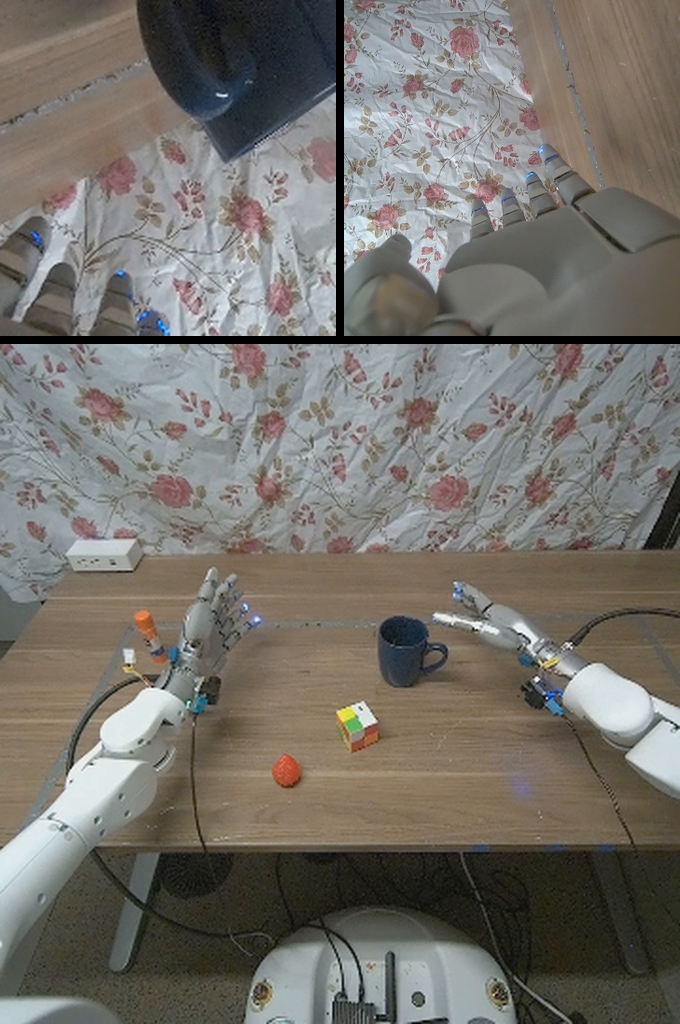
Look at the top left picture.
**Question:** Along the viewing direction, how far away is the point at 64,61?
**Answer:** 275 millimeters

**Question:** Depth of the point at 215,122 from the viewer?
**Answer:** 183 millimeters

**Question:** How far from the camera would you say the point at 16,101 is?
**Answer:** 280 millimeters

**Question:** what depth is the point at 124,72 at
**Answer:** 351 millimeters

